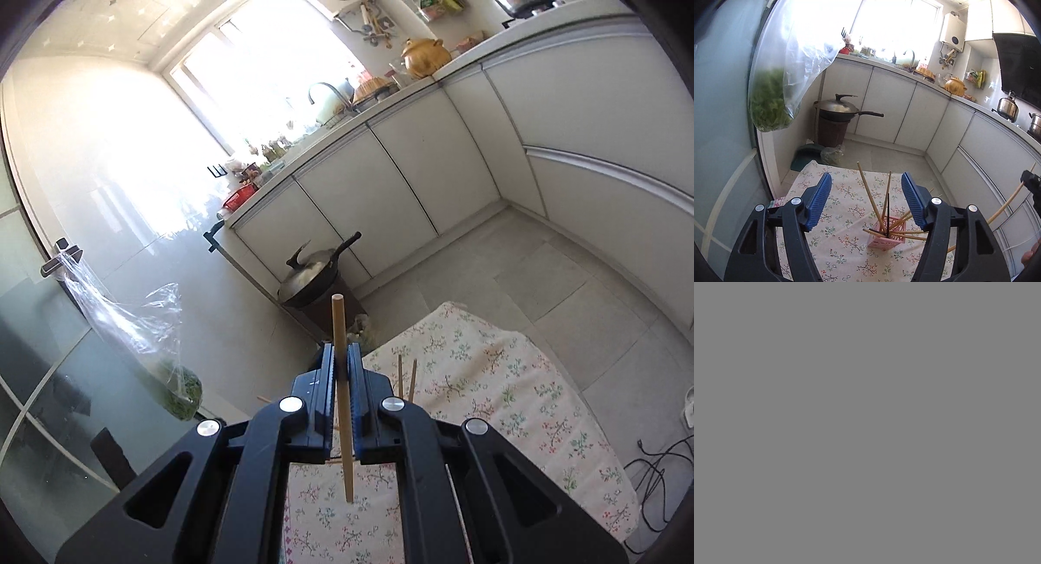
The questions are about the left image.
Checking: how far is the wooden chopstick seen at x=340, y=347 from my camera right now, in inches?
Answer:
The depth is 4.5 in.
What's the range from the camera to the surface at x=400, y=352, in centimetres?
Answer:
60.5 cm.
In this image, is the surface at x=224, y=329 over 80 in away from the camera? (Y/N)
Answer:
N
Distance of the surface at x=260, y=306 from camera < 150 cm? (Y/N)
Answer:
Y
